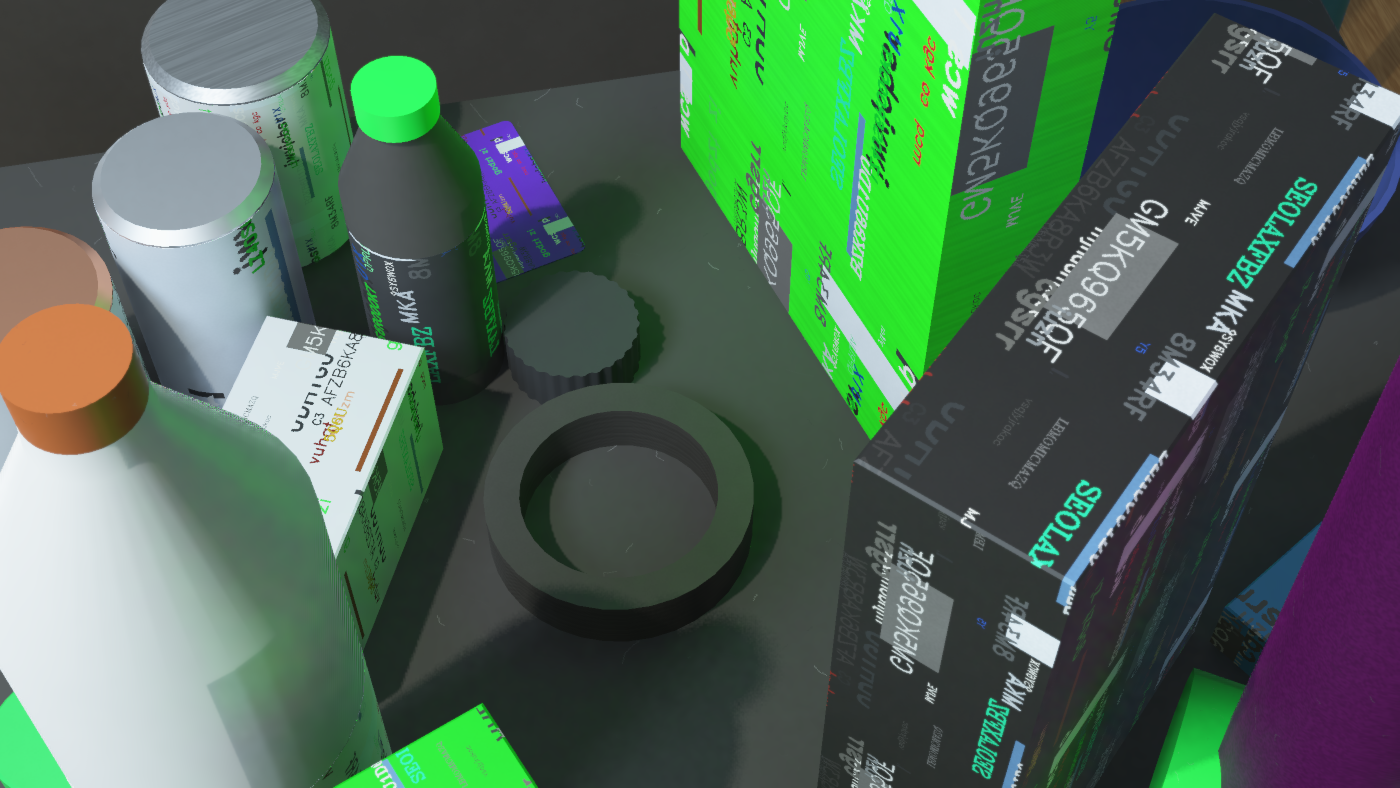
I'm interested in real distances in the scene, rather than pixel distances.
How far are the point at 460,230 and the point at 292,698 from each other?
0.27 meters

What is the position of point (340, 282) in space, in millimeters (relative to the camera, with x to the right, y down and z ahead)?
(-154, -48, 843)

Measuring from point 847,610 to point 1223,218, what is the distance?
0.444 ft

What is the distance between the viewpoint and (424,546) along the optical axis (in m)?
0.77

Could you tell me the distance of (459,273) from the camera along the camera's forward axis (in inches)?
29.34

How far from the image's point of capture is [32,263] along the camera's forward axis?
706 mm

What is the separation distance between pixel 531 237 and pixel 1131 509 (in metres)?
0.46

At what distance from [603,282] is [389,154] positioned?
0.14m

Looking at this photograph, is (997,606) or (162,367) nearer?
(997,606)

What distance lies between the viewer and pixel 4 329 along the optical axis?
27.11 inches

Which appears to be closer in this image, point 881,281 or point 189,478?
point 189,478

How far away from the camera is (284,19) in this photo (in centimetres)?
78.0

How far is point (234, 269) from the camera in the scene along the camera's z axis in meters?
0.72

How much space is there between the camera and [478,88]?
1314mm

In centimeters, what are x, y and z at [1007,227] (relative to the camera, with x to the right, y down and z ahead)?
(10.4, -5.6, 66.6)

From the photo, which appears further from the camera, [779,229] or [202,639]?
[779,229]

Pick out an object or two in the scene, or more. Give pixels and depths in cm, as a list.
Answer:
- can (265, 91): 76.0 cm
- bottle (421, 229): 71.7 cm

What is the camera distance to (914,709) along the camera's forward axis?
514mm
